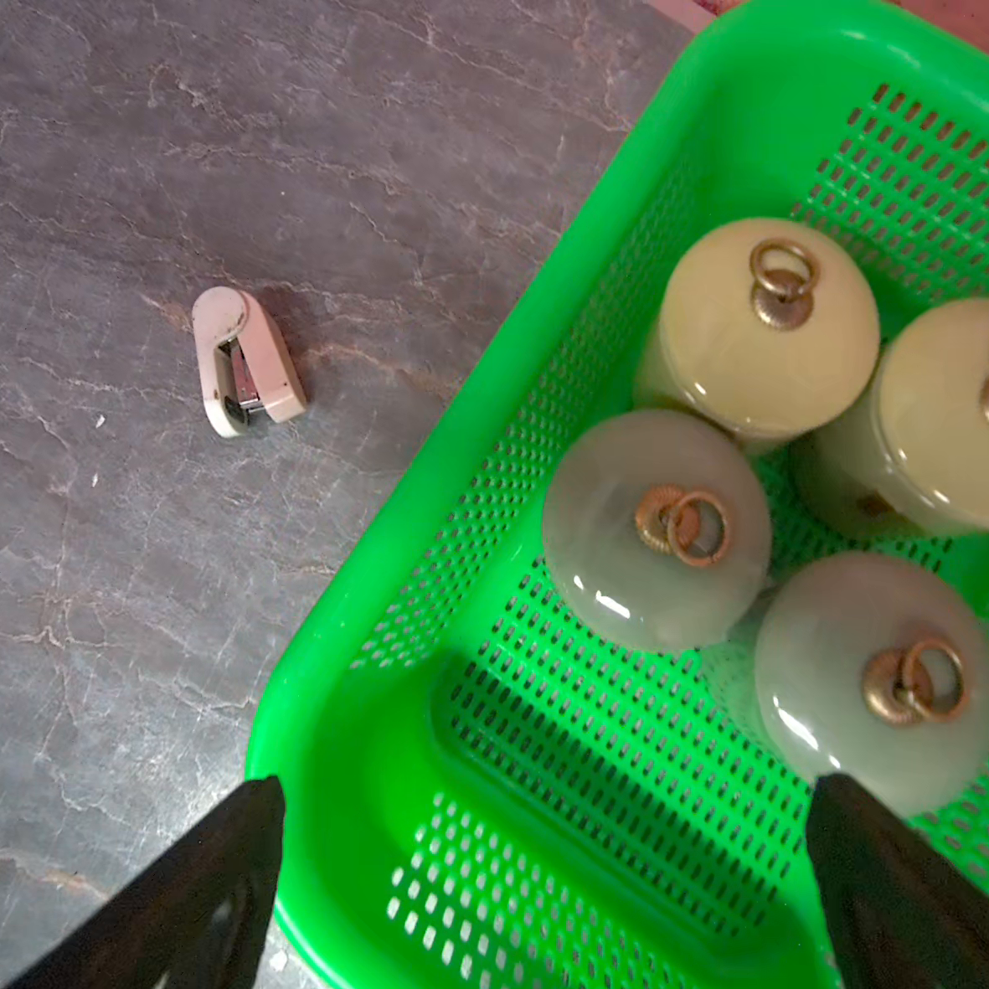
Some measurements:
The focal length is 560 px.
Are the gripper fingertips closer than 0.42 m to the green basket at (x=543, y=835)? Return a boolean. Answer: true
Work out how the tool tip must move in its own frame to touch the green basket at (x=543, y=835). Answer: 0.002 m right / 0.160 m down / 0.105 m forward
